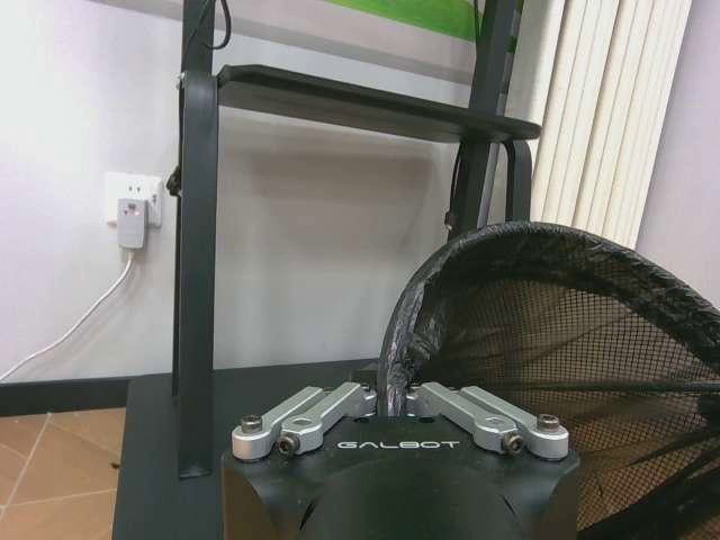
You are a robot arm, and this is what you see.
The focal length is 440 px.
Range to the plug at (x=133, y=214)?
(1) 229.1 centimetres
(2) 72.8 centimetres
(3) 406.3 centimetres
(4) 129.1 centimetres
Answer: 2
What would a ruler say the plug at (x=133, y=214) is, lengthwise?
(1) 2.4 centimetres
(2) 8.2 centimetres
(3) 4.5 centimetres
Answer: 2
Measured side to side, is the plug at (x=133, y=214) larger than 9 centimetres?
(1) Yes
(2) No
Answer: 2
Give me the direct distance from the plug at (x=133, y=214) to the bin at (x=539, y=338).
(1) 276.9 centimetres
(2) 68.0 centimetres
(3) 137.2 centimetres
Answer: 2
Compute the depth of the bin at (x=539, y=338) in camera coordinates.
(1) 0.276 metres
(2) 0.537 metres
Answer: 1
